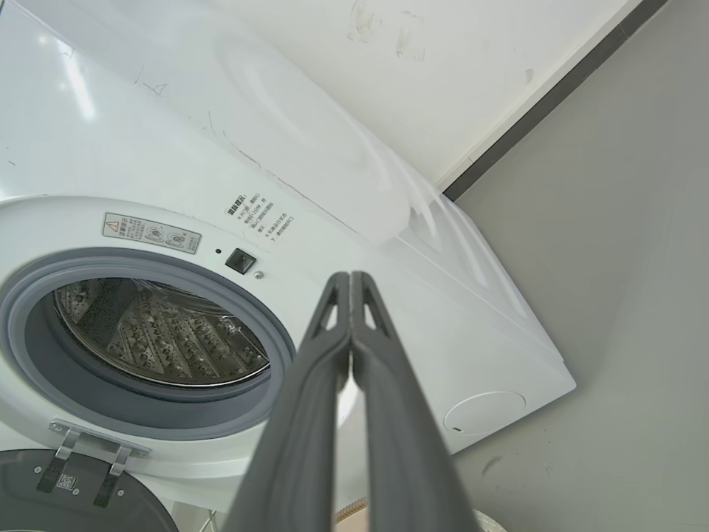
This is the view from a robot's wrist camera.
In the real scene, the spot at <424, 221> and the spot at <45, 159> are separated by 17 inches, point to point.
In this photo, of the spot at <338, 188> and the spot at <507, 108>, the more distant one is the spot at <507, 108>.
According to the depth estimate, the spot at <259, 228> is 12 inches from the camera.
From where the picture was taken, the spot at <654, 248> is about 21 inches away.
